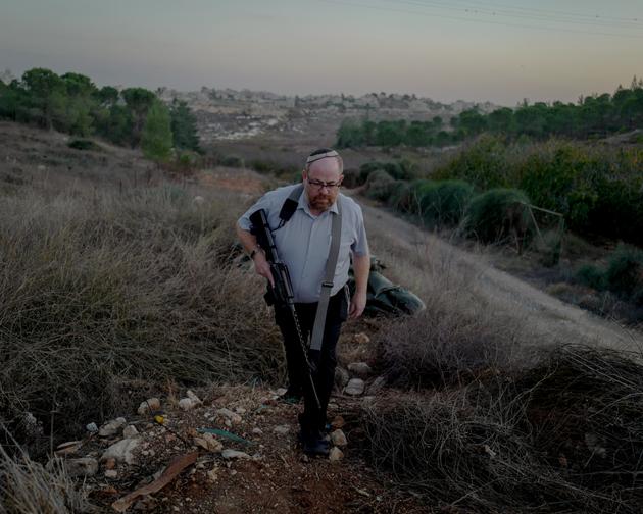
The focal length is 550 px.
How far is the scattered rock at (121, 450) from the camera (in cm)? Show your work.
Edges: (105, 450), (138, 450)
True size ≈ 17.8 cm
Size in the image = 138 − 105 = 33 px
Distance from the camera = focal length × true size / size in the image = 550 × 17.8 / 33 = 296.7 cm
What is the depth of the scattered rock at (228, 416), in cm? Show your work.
Edges: (219, 409), (240, 422)
True size ≈ 15.6 cm
Size in the image = √((240 − 219)² + (422 − 409)²) = 25 px
Distance from the camera = focal length × true size / size in the image = 550 × 15.6 / 25 = 343.2 cm
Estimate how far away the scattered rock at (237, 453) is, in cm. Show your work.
Edges: (221, 454), (249, 455)
True size ≈ 15.4 cm
Size in the image = √((249 − 221)² + (455 − 454)²) = 28 px
Distance from the camera = focal length × true size / size in the image = 550 × 15.4 / 28 = 302.5 cm
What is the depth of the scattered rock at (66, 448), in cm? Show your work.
Edges: (54, 453), (82, 444)
True size ≈ 16.8 cm
Size in the image = √((82 − 54)² + (453 − 444)²) = 29 px
Distance from the camera = focal length × true size / size in the image = 550 × 16.8 / 29 = 318.6 cm
